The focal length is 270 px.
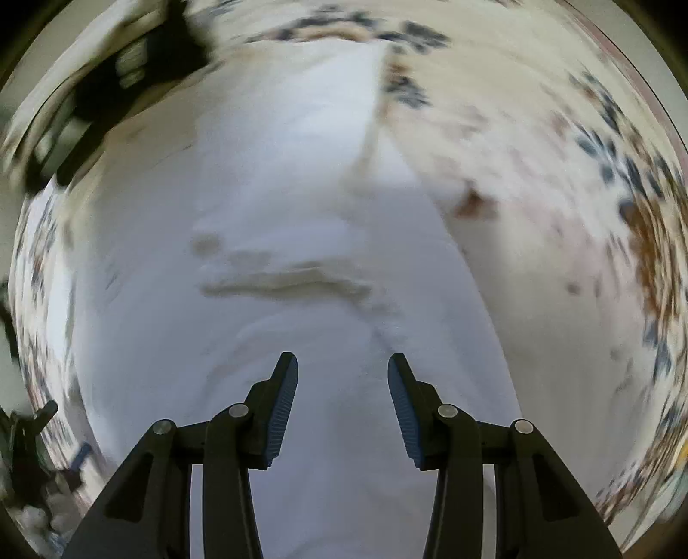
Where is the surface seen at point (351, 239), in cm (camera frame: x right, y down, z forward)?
(0.7, -4.2, 19.5)

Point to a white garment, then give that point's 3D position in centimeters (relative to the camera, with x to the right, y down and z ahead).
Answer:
(275, 241), at (-5.3, -4.4, 20.3)

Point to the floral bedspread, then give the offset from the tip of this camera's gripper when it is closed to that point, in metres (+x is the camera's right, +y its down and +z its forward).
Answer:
[559, 224], offset (0.190, -0.100, 0.037)

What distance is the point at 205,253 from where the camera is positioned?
0.706 ft

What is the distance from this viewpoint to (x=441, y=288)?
183mm

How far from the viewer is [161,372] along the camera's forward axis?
0.21 meters

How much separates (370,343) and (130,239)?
29.9cm

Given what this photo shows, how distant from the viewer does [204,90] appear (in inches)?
8.94

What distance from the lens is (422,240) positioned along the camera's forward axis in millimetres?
186

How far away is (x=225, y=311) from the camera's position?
204mm

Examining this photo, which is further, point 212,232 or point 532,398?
point 212,232

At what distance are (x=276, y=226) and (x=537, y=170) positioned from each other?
23.9 cm

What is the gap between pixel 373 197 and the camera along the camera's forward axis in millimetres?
193

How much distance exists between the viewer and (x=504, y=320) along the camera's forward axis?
174 millimetres

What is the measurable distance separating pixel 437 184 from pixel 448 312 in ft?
0.33

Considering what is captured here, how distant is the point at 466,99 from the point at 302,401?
1.015 ft

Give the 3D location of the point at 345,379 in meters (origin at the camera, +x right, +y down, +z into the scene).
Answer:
(0.003, 0.061, 0.188)
